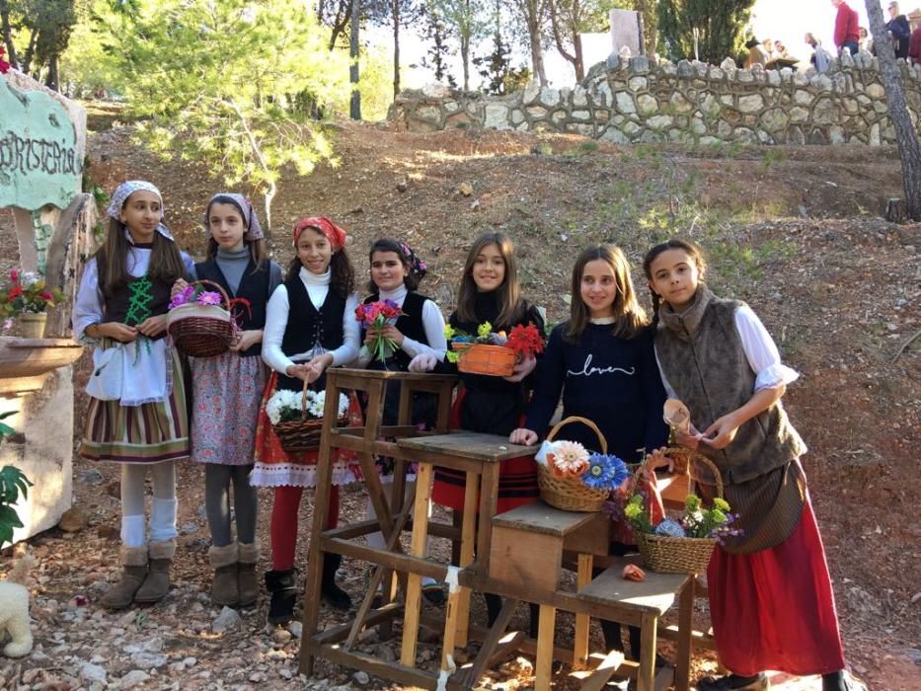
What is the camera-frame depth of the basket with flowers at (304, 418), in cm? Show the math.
Edge pixels: (266, 409), (348, 409)
Real size across the line of sight ≈ 33.8 cm
Size in pixels = 348 − 266 = 82 px
Focal length ≈ 780 px
Distance from the camera = focal length × real size ÷ size in pixels = 780 × 33.8 ÷ 82 = 321.5 cm
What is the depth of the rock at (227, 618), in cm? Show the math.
Edge pixels: (234, 609), (217, 633)
Real size across the line of sight ≈ 13.0 cm
Size in pixels = √((234 − 217)² + (633 − 609)²) = 29 px
Distance from the camera = focal length × real size ÷ size in pixels = 780 × 13.0 ÷ 29 = 349.7 cm
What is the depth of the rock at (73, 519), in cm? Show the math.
Edge pixels: (58, 522), (88, 522)
Real size across the line of sight ≈ 16.6 cm
Size in pixels = 88 − 58 = 30 px
Distance from the camera = focal length × real size ÷ size in pixels = 780 × 16.6 ÷ 30 = 431.6 cm
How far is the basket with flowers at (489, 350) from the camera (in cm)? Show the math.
Edge pixels: (450, 344), (543, 349)
Real size across the line of sight ≈ 34.7 cm
Size in pixels = √((543 − 450)² + (349 − 344)²) = 93 px
Distance from the camera = focal length × real size ÷ size in pixels = 780 × 34.7 ÷ 93 = 291.0 cm
